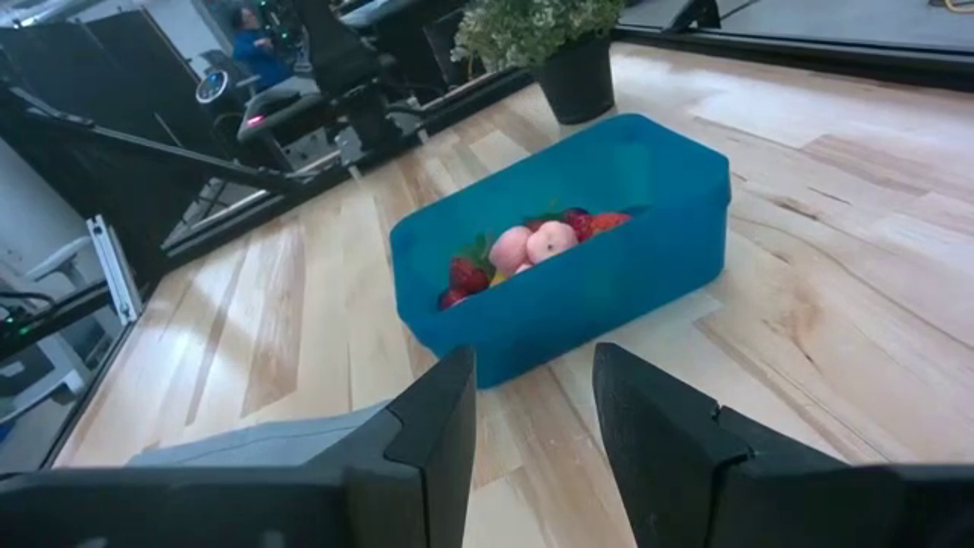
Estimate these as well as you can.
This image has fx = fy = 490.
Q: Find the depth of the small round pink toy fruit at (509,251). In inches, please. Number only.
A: 12
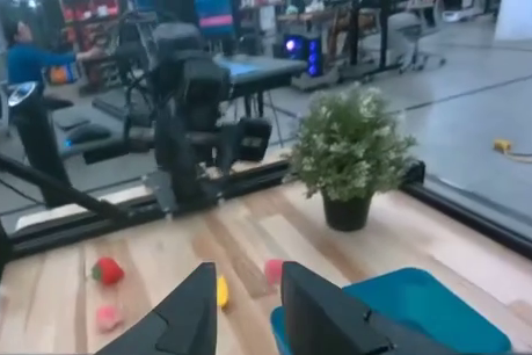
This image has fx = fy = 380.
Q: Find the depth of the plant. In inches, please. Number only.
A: 20
